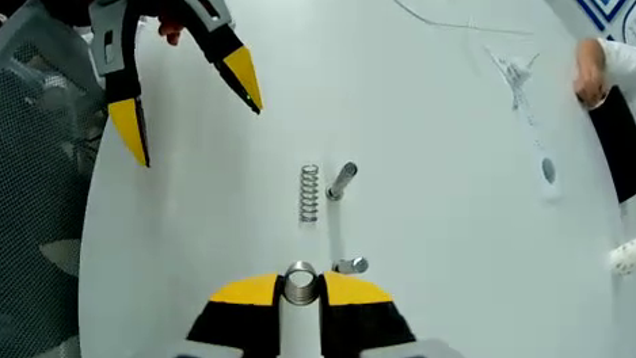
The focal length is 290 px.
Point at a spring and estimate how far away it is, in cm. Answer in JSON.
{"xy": [307, 212], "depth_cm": 25.4}
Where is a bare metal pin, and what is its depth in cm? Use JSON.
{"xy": [349, 170], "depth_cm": 21.5}
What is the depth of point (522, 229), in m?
0.264
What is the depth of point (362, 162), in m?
0.286
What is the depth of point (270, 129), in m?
0.293
